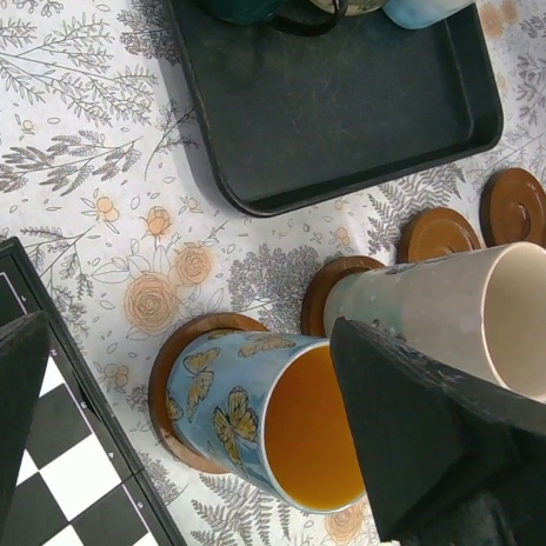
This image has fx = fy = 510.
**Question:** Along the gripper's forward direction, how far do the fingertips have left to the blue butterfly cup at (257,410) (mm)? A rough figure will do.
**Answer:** roughly 18 millimeters

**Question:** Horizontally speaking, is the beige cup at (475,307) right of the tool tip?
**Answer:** yep

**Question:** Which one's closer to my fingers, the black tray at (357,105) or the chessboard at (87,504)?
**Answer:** the chessboard

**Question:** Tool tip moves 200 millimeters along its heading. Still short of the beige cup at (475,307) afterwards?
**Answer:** nope

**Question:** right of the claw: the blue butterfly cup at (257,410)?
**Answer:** yep

